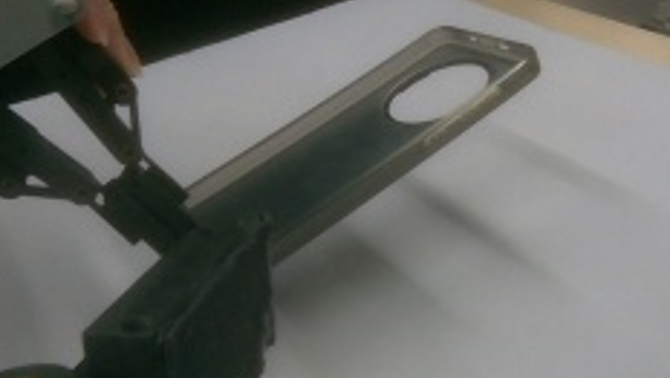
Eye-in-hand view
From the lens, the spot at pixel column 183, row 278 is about 7.9 cm away.
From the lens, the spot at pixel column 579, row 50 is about 47.5 cm away.
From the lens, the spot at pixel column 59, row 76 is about 21.8 cm away.
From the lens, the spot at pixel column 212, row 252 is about 8.5 cm away.
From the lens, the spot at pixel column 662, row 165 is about 33.9 cm away.
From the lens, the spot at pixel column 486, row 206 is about 33.0 cm away.
